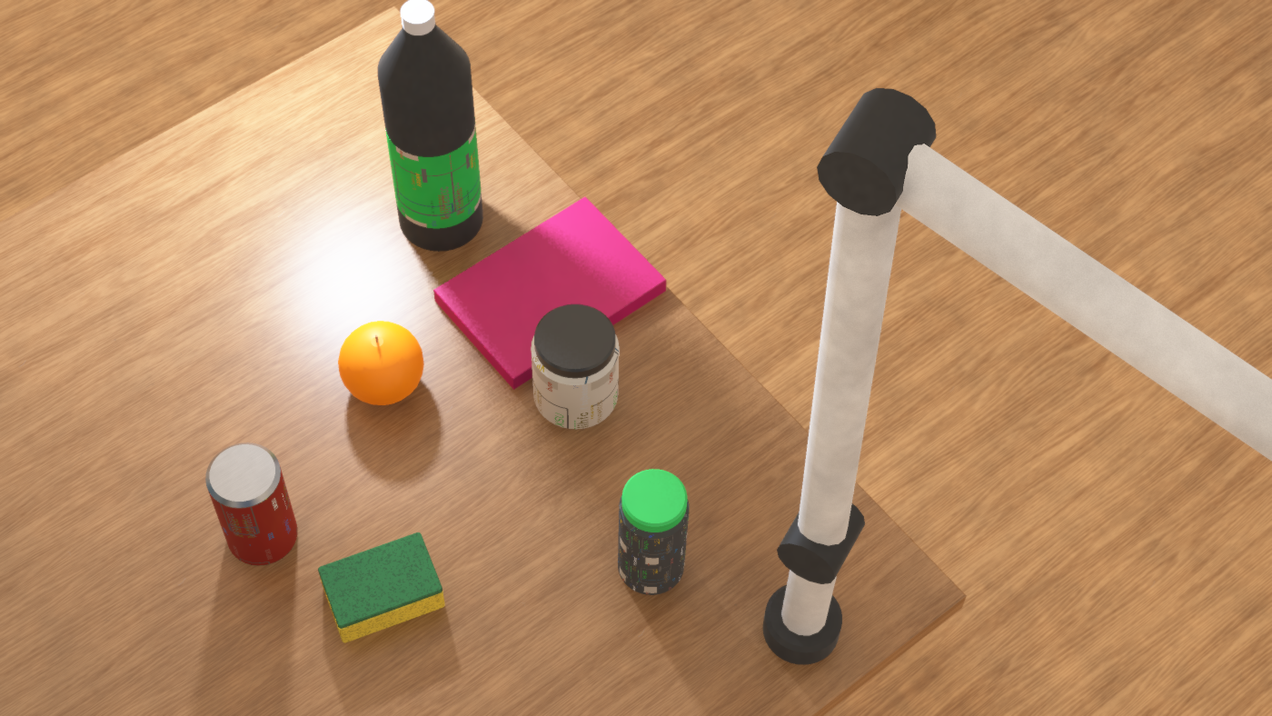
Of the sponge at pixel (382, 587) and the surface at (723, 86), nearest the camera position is the sponge at pixel (382, 587).
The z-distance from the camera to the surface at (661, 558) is 5.5 feet.
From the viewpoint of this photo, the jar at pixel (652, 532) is 5.4 feet away.
